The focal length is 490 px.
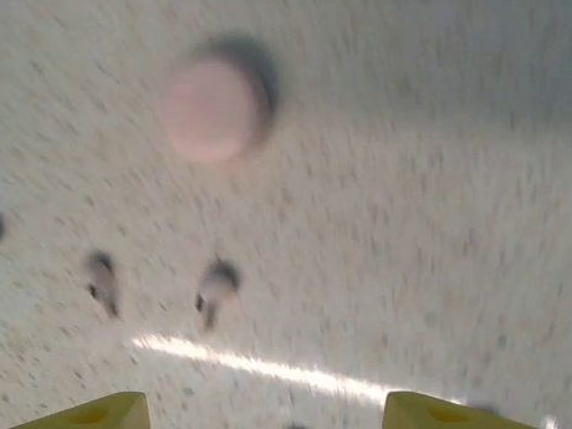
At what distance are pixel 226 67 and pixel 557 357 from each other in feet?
0.577

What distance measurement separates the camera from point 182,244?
0.235 m

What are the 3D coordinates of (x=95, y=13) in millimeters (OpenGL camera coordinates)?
(-94, 99, -236)

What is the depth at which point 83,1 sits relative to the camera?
237 millimetres

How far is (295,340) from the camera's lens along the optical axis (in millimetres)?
223

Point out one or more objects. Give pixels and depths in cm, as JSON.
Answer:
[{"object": "pink case", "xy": [216, 106], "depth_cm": 20.2}]

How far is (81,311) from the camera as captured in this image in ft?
0.833

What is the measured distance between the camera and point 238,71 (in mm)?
201

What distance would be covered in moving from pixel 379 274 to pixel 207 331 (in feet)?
0.290

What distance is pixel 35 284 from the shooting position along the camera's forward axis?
261mm

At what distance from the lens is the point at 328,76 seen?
0.209 m

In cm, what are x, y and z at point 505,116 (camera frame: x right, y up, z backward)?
(8.4, 3.8, -19.3)

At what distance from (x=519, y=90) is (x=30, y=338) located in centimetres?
27.2

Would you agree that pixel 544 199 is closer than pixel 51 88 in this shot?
Yes

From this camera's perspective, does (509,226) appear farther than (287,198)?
No

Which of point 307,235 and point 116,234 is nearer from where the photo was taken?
point 307,235

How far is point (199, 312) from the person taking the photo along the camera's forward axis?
0.771ft

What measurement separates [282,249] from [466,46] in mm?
111
